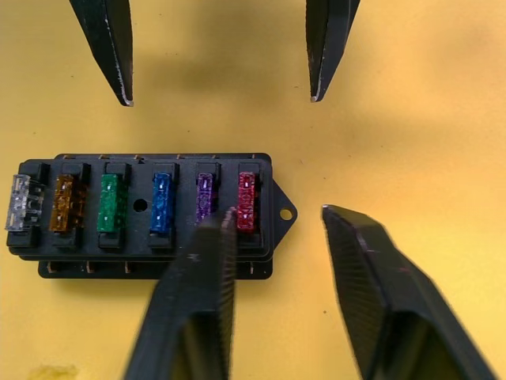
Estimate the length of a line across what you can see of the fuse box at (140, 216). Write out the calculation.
Actual span ≈ 10.6 cm
Edge pixels: (8, 216), (296, 216)
Apparent span = 296 - 8 = 288 px
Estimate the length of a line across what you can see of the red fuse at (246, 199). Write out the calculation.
Actual span ≈ 2.1 cm
Edge pixels: (246, 172), (246, 232)
Apparent span = 232 - 172 = 60 px
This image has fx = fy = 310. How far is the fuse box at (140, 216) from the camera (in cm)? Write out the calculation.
Depth = focal length · actual span / apparent span = 310 · 10.6 / 288 = 11.4 cm
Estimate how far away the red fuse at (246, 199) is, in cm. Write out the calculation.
Depth = focal length · actual span / apparent span = 310 · 2.1 / 60 = 10.8 cm
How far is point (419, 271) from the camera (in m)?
0.065
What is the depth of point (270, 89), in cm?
15.0
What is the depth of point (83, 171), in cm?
11.2
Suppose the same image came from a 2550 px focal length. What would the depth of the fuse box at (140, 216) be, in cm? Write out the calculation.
Depth = focal length · actual span / apparent span = 2550 · 10.6 / 288 = 93.9 cm
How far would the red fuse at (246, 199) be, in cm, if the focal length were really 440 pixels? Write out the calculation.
Depth = focal length · actual span / apparent span = 440 · 2.1 / 60 = 15.4 cm
